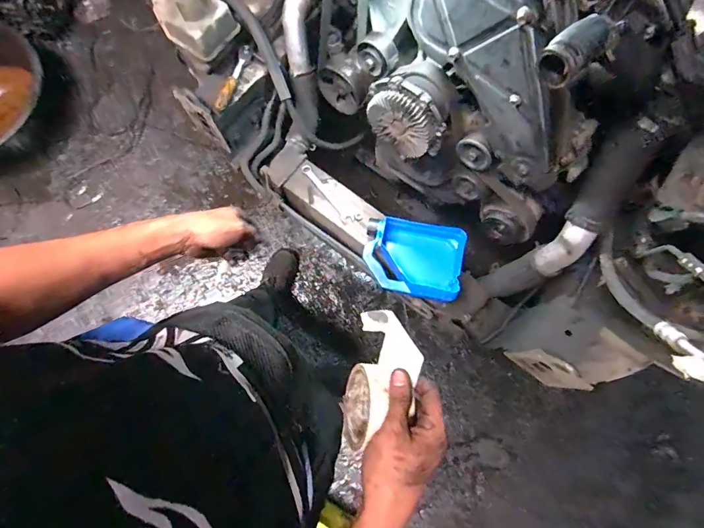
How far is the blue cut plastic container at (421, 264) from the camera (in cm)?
91.7
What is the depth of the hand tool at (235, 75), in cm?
93.7
